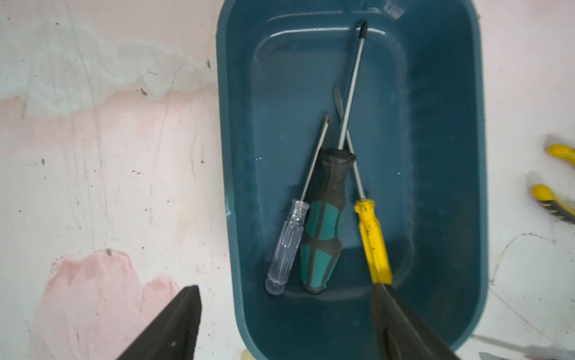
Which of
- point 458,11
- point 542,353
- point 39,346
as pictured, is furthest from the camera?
point 542,353

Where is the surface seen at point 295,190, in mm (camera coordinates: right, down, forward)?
(7, 8, 213)

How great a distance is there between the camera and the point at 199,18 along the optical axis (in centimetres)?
19.3

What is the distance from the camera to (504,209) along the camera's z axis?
23.5 cm

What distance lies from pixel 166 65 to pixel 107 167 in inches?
3.61

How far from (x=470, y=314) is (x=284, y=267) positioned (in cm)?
13.0

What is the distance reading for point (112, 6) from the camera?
0.187m

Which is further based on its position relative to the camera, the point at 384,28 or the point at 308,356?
the point at 384,28

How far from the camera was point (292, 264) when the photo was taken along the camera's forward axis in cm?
21.9

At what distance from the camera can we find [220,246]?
8.48 inches

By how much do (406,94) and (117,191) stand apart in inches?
10.04

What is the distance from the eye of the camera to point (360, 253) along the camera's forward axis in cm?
22.4

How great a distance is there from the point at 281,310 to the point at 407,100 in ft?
0.640

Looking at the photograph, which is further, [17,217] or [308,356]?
[17,217]

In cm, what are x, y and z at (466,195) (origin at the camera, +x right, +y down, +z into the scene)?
(12.2, 0.9, 16.9)

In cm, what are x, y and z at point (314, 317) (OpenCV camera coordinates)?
(2.2, 10.2, 20.5)

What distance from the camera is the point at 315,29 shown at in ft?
0.633

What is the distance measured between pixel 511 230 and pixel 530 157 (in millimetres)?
67

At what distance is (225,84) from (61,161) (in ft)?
0.536

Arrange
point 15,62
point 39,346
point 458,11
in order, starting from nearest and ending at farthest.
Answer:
point 458,11, point 15,62, point 39,346

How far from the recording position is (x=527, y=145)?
23.0cm

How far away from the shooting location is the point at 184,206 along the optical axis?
20.9 centimetres

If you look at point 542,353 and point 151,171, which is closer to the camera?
point 151,171
